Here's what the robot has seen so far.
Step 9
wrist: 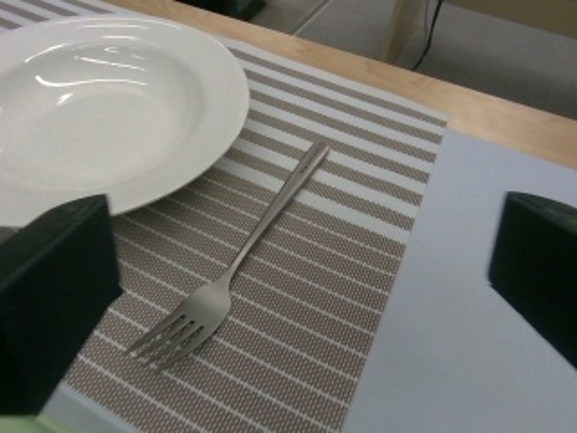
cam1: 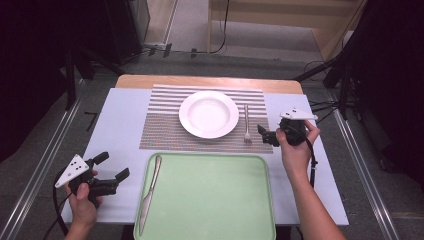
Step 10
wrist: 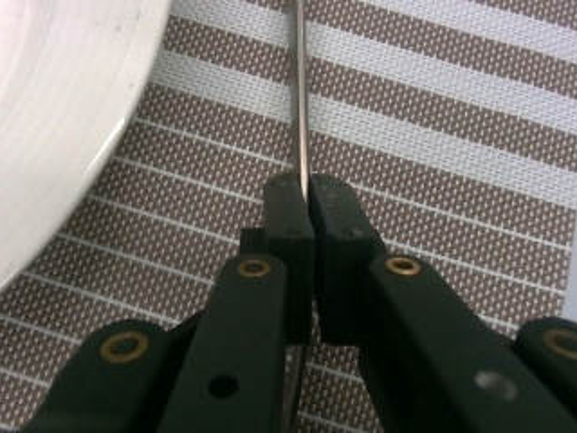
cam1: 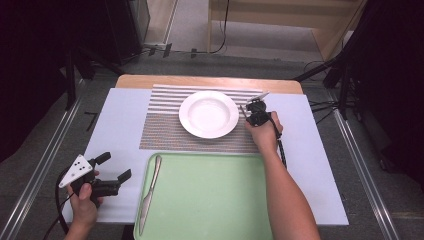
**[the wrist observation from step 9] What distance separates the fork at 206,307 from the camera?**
20.4 centimeters

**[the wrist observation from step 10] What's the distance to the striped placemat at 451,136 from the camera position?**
11.9 centimeters

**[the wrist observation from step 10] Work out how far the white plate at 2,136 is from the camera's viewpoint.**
8.4 centimeters

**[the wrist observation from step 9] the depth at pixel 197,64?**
28.8 centimeters

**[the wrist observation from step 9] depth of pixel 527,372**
20.0 centimeters

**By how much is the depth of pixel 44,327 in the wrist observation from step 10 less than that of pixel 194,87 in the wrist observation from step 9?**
17.8 centimeters

